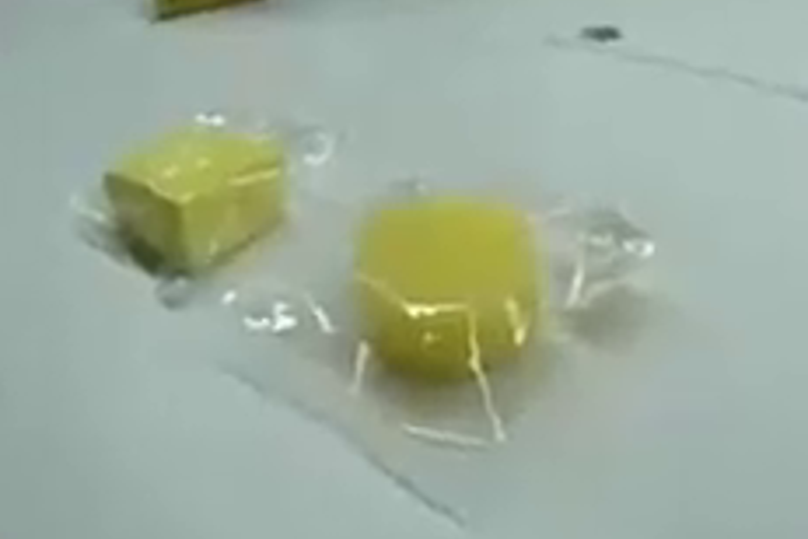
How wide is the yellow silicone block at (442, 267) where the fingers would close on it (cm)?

The yellow silicone block at (442, 267) is approximately 6.9 cm in width.

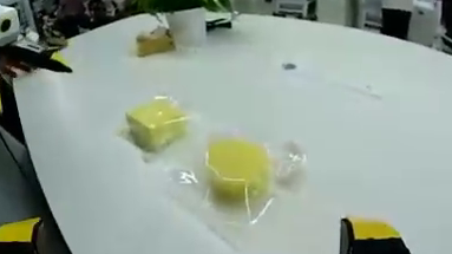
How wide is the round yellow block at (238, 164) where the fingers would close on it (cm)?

The round yellow block at (238, 164) is approximately 7.5 cm in width.

